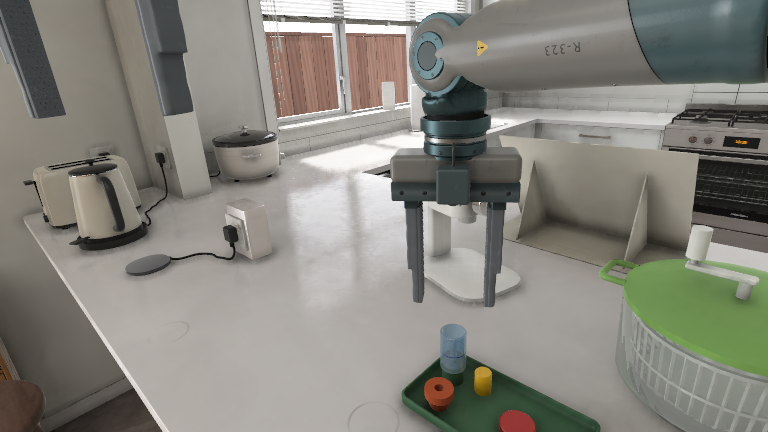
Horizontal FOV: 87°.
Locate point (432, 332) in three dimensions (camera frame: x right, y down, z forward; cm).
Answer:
(8.7, 20.9, 72.3)

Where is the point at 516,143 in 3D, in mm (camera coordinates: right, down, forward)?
(337, -184, 1025)

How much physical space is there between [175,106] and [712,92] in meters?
3.546

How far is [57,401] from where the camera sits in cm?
167.6

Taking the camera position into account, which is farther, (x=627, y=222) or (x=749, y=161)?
(x=749, y=161)

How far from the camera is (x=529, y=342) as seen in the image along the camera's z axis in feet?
2.244

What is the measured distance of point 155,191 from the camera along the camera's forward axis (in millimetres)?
1693

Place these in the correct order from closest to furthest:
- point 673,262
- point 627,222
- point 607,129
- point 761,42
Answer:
point 761,42 < point 673,262 < point 627,222 < point 607,129

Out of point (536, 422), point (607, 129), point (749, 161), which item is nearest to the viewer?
point (536, 422)

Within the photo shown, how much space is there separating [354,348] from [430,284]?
25.2 cm

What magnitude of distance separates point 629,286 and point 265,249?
2.659ft

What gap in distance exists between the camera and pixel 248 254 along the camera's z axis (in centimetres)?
103.8

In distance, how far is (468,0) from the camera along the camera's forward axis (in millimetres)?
3154

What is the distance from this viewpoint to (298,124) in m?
2.293

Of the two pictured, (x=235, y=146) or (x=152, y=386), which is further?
(x=235, y=146)

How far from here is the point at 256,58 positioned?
6.504ft

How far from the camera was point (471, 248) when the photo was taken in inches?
40.65

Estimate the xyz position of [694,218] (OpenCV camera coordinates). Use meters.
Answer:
(1.961, 0.016, 2.549)

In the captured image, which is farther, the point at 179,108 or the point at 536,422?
the point at 536,422

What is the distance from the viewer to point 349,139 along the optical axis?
253.4cm

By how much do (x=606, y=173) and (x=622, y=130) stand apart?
7.007ft

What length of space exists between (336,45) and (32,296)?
1917 mm

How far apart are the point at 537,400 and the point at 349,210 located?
0.897 m
